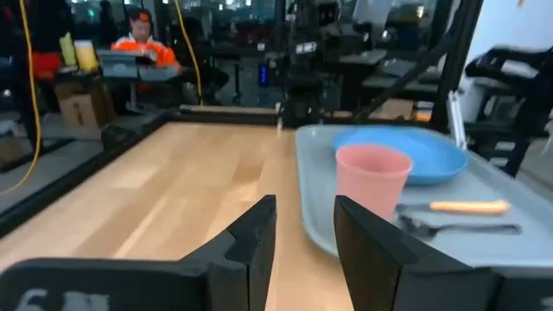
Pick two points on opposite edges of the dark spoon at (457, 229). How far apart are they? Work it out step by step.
Actual size ≈ 15.3 cm
Opposite edges: (401, 225), (516, 234)
Apparent size = √((516 − 401)² + (234 − 225)²) = 115 px
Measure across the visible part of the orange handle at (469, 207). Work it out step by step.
Actual size ≈ 10.9 cm
Opposite edges: (429, 207), (508, 207)
Apparent size = 508 − 429 = 79 px
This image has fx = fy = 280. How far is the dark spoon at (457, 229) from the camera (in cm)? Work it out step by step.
Depth = focal length × actual size / apparent size = 280 × 15.3 / 115 = 37.3 cm
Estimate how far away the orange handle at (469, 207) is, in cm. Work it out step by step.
Depth = focal length × actual size / apparent size = 280 × 10.9 / 79 = 38.6 cm
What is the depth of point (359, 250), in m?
0.080
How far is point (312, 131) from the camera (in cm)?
70.9
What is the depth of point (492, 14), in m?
1.000
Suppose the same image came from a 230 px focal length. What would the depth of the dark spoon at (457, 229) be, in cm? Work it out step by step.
Depth = focal length × actual size / apparent size = 230 × 15.3 / 115 = 30.6 cm
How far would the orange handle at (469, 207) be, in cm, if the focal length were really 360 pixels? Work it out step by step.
Depth = focal length × actual size / apparent size = 360 × 10.9 / 79 = 49.7 cm
